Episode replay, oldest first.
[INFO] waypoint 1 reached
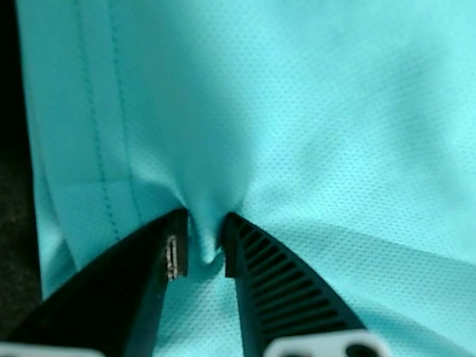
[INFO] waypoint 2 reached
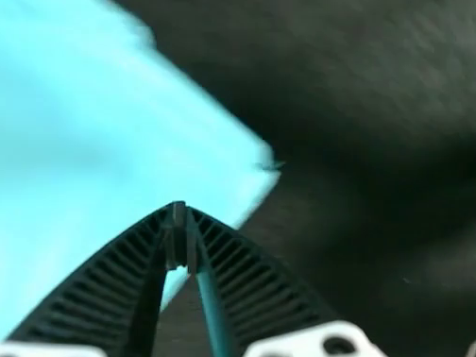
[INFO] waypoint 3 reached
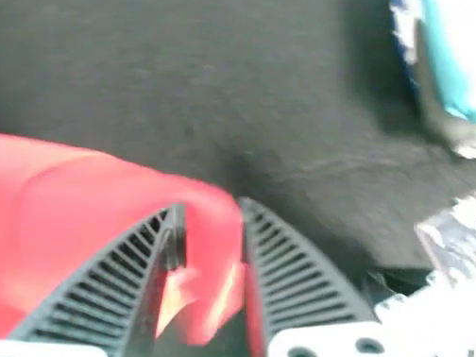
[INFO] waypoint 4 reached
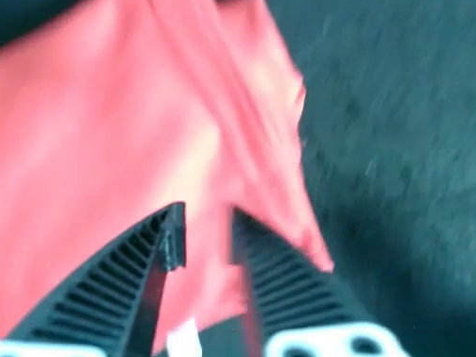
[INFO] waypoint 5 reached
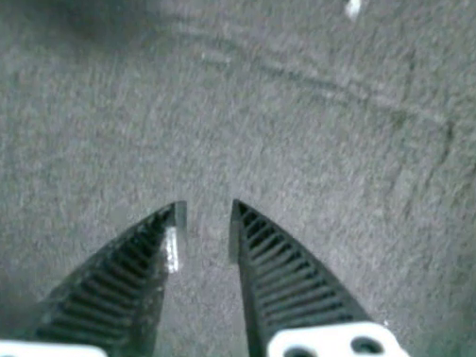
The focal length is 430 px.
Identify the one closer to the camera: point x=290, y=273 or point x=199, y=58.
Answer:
point x=290, y=273
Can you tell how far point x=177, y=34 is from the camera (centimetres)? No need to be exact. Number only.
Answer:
19
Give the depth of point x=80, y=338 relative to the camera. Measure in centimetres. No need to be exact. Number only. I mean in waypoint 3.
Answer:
8
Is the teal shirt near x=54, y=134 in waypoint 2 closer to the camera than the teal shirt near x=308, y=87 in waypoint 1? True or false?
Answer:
false
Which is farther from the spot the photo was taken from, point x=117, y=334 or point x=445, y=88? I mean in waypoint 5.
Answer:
point x=445, y=88
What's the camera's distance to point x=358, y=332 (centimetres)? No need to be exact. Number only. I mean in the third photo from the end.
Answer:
8
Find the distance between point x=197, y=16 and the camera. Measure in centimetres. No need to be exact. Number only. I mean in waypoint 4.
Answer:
18
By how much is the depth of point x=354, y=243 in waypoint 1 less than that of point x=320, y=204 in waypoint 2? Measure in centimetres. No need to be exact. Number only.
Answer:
4
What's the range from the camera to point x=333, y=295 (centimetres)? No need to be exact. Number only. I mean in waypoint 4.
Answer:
9
